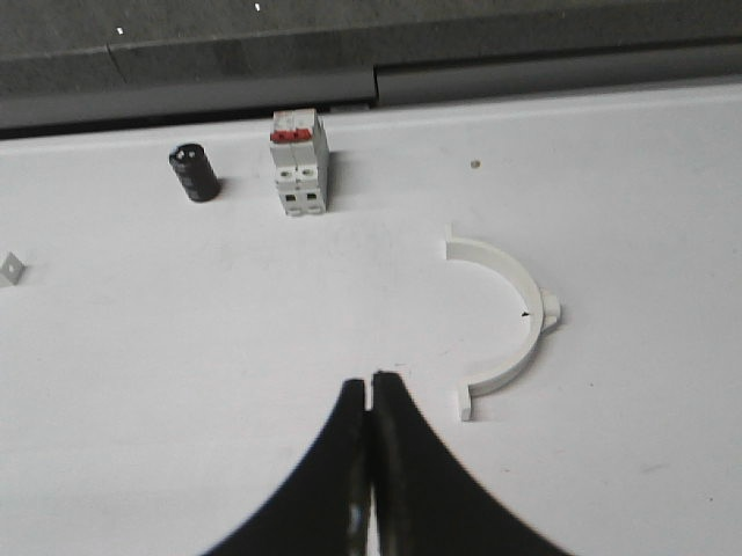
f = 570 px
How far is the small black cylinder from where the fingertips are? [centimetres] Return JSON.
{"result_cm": 40}

